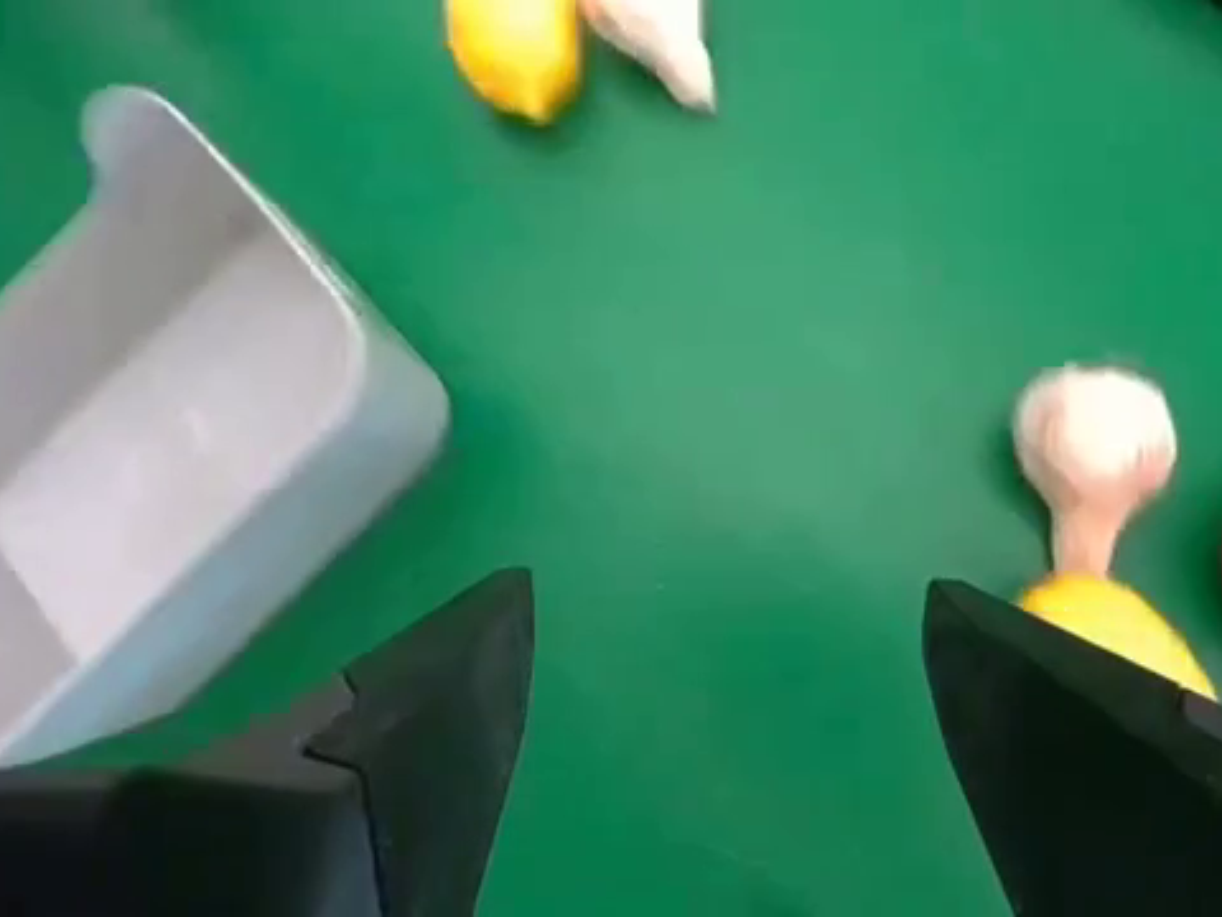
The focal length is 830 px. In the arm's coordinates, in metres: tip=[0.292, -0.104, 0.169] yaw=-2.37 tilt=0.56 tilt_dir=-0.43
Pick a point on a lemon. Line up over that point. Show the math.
Lemon: pixel (512, 36)
Going straight down, the gripper lands at: (806, 602)
Offset right in the picture ≈ -0.092 m
Offset up in the picture ≈ 0.192 m
Picture right, in the arm's axes = (cos(yaw), sin(yaw)) = (cos(-2.37), sin(-2.37)) = (-0.717, -0.697)
Picture up, in the arm's axes = (-sin(yaw), cos(yaw)) = (0.697, -0.717)
Move = offset right × picture right + offset up × picture up = -0.092 × (-0.717, -0.697) + 0.192 × (0.697, -0.717) = (0.200, -0.074) m
Target = tip + move = (0.292, -0.104) + (0.200, -0.074) = (0.492, -0.178) m
Distance to move = √(0.200² + (-0.074)²) = 0.213 m
Lined up before moving (within 0.02 m)? 0.213 ≥ 0.02, so no
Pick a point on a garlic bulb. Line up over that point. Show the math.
Garlic bulb: pixel (1095, 434)
Going straight down, the gripper lands at: (806, 602)
Offset right in the picture ≈ 0.083 m
Offset up in the picture ≈ 0.046 m
Picture right, in the arm's axes = (cos(yaw), sin(yaw)) = (cos(-2.37), sin(-2.37)) = (-0.717, -0.697)
Picture up, in the arm's axes = (-sin(yaw), cos(yaw)) = (0.697, -0.717)
Move = offset right × picture right + offset up × picture up = 0.083 × (-0.717, -0.697) + 0.046 × (0.697, -0.717) = (-0.027, -0.091) m
Target = tip + move = (0.292, -0.104) + (-0.027, -0.091) = (0.265, -0.195) m
Distance to move = √((-0.027)² + (-0.091)²) = 0.095 m
Lined up before moving (within 0.02 m)? 0.095 ≥ 0.02, so no
